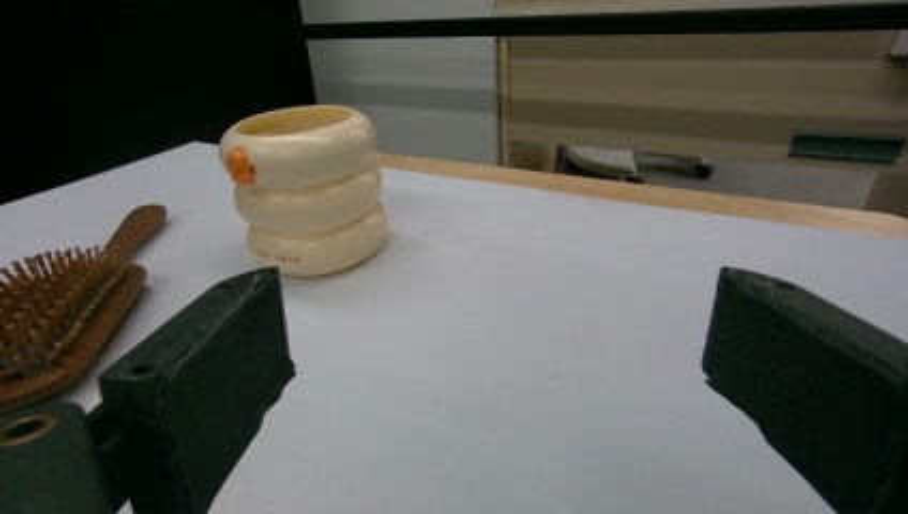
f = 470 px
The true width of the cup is 10 centimetres.
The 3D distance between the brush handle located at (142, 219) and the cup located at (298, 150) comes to 21 centimetres.
